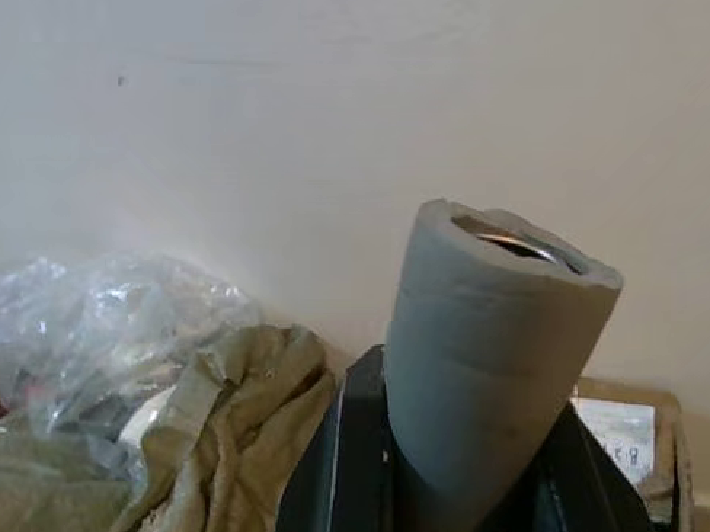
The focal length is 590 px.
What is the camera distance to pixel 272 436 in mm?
675

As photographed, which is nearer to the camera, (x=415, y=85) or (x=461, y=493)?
(x=461, y=493)

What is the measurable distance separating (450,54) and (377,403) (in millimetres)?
499

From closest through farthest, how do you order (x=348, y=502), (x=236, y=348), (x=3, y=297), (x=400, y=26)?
(x=348, y=502) < (x=400, y=26) < (x=236, y=348) < (x=3, y=297)

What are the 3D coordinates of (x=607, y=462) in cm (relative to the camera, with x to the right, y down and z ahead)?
(3.2, 2.5, 7.1)

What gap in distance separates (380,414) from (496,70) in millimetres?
497

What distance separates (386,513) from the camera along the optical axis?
6.1cm

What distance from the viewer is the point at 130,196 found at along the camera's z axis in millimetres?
793

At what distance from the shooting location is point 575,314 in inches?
2.35

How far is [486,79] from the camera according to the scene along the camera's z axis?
0.52m

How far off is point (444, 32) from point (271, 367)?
1.352 feet

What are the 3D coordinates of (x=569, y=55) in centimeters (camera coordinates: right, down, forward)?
(17.9, -17.5, 48.6)

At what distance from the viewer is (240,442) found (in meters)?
0.64

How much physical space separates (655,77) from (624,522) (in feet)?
1.63

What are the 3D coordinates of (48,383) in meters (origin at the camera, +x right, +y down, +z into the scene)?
(-0.370, 0.142, 0.727)

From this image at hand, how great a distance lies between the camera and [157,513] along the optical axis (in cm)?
55.8

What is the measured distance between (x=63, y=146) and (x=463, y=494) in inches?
32.94

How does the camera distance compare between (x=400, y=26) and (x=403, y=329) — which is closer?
(x=403, y=329)

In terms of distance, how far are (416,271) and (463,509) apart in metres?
0.03

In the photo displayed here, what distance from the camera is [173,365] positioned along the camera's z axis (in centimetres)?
63.0

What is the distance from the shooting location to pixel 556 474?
6.7cm

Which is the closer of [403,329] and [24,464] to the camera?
[403,329]

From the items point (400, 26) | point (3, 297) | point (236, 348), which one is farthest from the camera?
point (3, 297)
